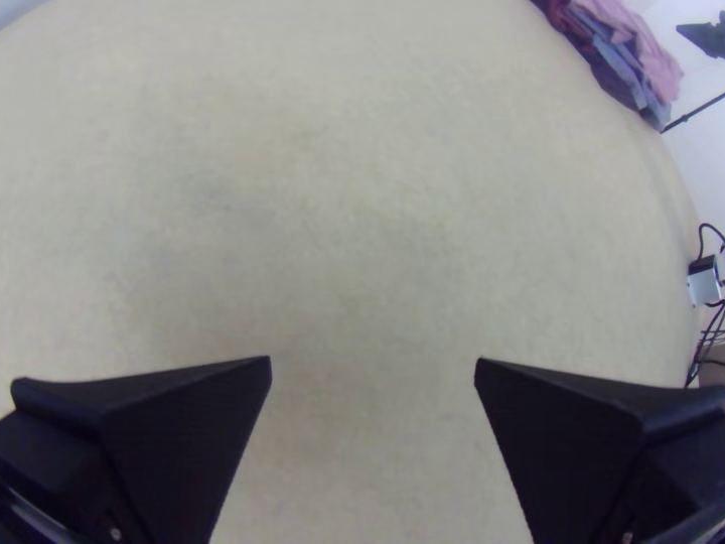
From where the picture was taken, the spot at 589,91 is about 15 in away.
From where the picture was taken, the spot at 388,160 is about 9 in away.
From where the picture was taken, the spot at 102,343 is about 5 in away.
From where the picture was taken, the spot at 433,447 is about 7 in away.
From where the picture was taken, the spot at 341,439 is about 7 in away.
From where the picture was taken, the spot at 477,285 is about 9 in away.
